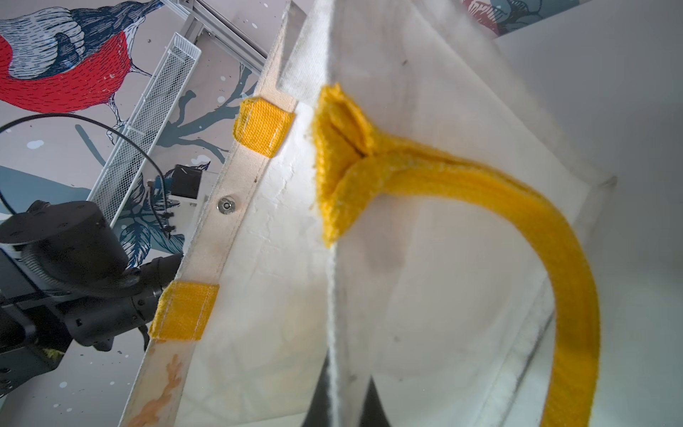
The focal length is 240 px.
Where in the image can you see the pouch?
(425, 278)

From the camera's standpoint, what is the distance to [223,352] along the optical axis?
0.203m

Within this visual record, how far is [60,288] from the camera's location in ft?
0.600

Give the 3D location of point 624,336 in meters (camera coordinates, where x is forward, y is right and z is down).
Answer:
(0.162, 0.192, 0.079)

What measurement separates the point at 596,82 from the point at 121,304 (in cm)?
48.1

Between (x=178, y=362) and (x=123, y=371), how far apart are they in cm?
67.7

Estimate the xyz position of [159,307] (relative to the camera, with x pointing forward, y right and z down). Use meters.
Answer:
(0.174, -0.133, 0.065)

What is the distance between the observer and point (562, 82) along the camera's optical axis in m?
0.252

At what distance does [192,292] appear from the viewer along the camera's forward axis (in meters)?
0.187

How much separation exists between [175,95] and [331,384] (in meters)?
0.719

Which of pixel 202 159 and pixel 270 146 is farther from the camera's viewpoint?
pixel 202 159

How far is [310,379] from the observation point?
21.9cm

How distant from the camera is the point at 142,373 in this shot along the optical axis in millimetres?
172

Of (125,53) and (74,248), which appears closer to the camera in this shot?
(74,248)

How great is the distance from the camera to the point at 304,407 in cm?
21.7

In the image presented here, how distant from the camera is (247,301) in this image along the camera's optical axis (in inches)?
8.27

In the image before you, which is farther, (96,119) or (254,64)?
(254,64)

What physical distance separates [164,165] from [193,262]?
1.888 ft
